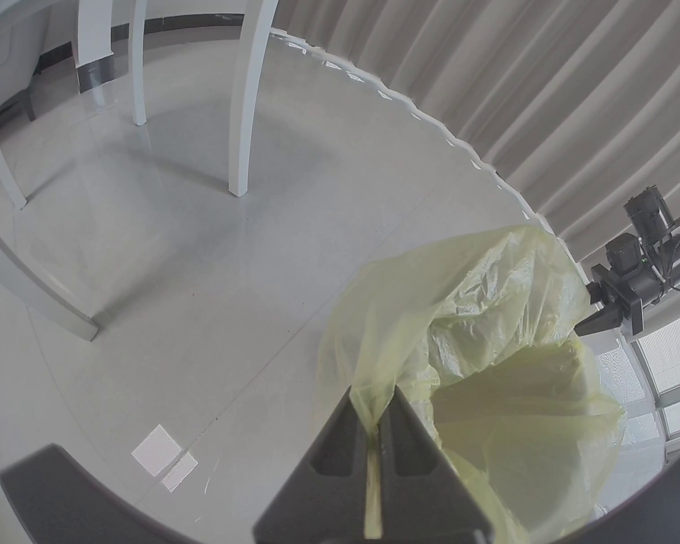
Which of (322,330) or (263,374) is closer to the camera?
(263,374)

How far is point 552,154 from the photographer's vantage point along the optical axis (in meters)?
0.744

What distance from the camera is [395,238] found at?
50.3 centimetres

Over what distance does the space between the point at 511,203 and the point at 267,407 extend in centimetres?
120.4

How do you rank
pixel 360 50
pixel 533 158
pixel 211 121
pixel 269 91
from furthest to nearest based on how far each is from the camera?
pixel 360 50
pixel 533 158
pixel 269 91
pixel 211 121

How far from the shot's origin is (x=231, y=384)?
0.275 meters

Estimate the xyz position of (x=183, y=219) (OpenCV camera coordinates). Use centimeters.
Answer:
(-26.9, -8.6, 35.9)

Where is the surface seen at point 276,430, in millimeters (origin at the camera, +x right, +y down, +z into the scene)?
(-84, 201, 263)

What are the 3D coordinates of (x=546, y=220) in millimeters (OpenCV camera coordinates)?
(1081, -266, 932)

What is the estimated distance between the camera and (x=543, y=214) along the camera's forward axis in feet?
3.024

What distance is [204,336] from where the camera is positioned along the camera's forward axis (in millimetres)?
293

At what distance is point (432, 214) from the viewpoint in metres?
0.598

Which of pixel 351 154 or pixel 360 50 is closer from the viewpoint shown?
pixel 351 154

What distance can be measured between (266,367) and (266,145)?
1.597 feet

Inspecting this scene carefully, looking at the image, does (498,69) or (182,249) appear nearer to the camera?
(182,249)

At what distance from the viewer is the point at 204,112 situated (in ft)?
1.655

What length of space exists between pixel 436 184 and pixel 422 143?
0.920 ft

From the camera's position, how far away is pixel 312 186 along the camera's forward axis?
49.6 centimetres

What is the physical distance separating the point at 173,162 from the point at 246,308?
0.354 m

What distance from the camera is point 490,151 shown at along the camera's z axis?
915 millimetres

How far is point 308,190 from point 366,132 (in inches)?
16.06

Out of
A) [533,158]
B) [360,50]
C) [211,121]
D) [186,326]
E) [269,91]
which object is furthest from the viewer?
[360,50]

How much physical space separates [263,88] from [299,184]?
50.3cm
